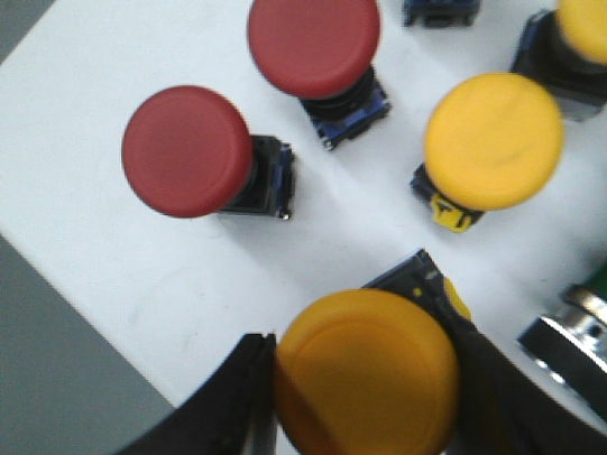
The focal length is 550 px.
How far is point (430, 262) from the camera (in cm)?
14.5
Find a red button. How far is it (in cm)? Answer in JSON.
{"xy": [187, 140], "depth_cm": 15.8}
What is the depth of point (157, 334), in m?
0.233
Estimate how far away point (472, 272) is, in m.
0.224
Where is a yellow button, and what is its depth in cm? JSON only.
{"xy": [367, 369], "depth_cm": 10.5}
